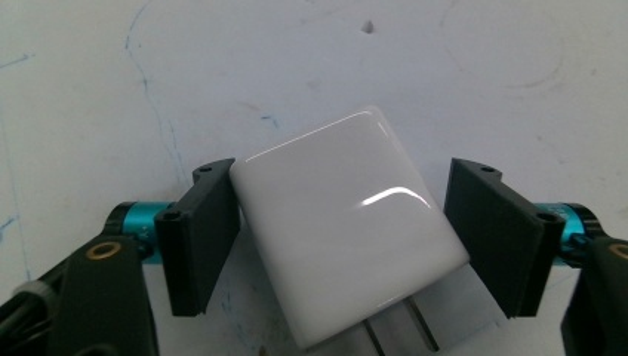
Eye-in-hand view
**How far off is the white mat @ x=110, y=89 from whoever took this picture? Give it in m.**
0.123 meters

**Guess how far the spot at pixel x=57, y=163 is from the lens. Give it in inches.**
4.4 inches

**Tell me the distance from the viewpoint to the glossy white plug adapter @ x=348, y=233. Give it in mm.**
74 millimeters

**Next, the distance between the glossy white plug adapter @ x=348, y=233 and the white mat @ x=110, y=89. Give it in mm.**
110 millimeters

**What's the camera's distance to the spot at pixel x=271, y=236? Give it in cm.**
7.4 centimeters

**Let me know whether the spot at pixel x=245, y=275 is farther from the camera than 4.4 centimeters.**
Yes

